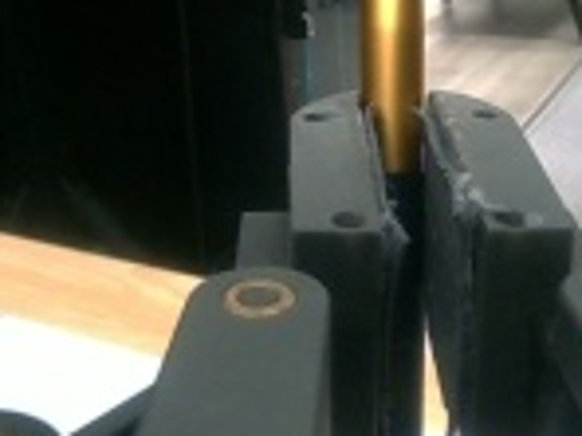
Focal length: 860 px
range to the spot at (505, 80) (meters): 2.86
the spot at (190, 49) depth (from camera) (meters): 1.41
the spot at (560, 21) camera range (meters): 3.46
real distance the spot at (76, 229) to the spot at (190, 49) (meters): 0.42
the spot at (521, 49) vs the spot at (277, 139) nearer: spot at (277, 139)
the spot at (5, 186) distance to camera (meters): 1.56
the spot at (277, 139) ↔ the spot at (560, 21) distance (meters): 2.31
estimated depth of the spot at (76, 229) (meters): 1.60
